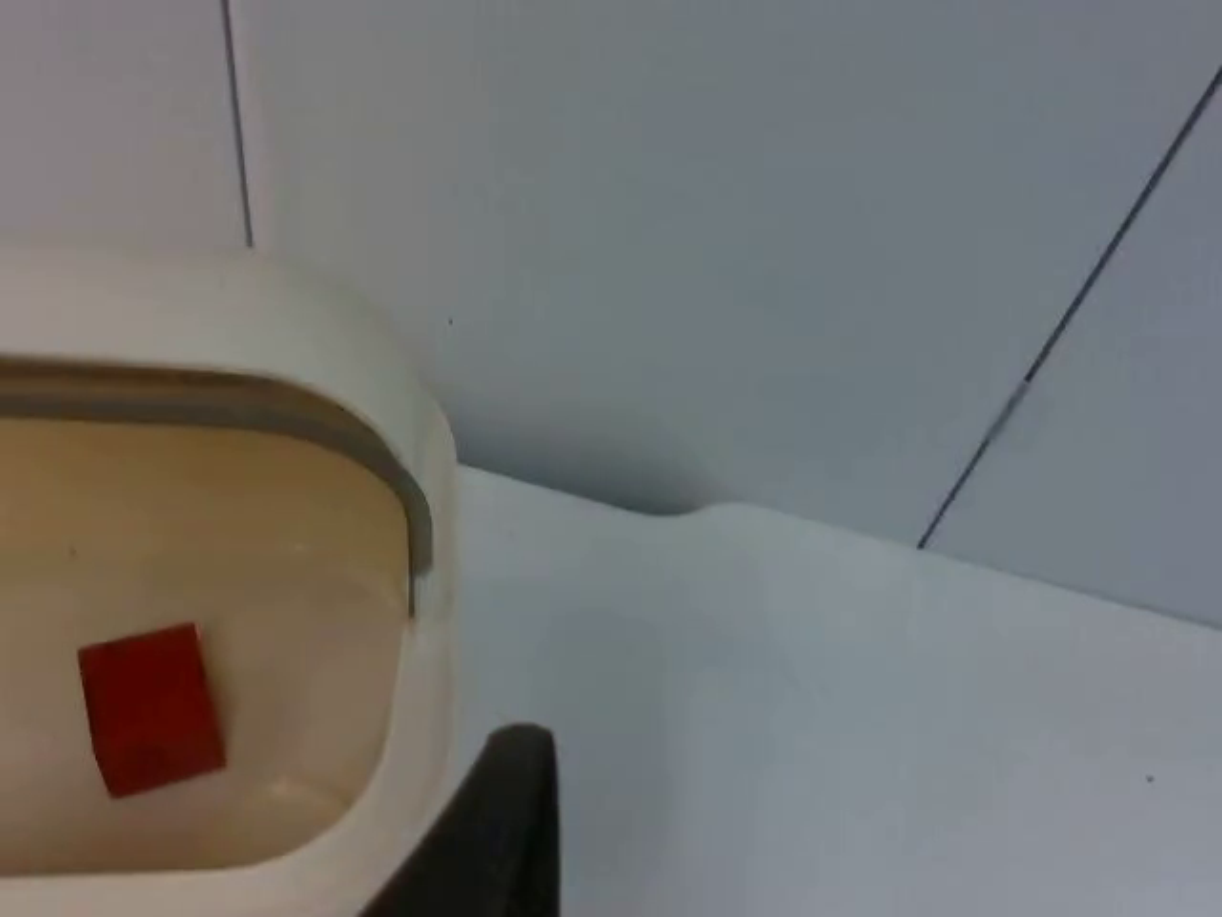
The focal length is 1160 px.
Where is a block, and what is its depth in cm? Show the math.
Pixel: (149, 707)
Edges: (133, 637), (168, 783)
Span in pixels = √((168 − 133)² + (783 − 637)²) = 150 px
Actual span ≈ 6.7 cm
Depth = focal length × actual span / span in pixels = 1160 × 6.7 / 150 = 51.8 cm
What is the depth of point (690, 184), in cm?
53.8
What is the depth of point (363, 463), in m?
0.39
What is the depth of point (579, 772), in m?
0.57
